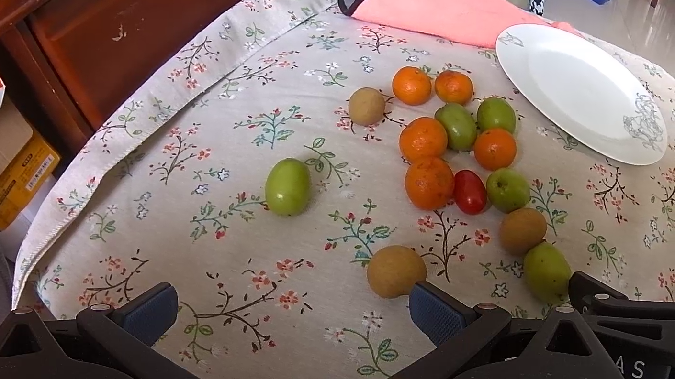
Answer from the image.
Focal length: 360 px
From the image, the width of the green fruit at column 287, row 187 is estimated at 2.7 cm.
The estimated depth of the plate at column 585, row 92 from the camera is 25.0 cm.
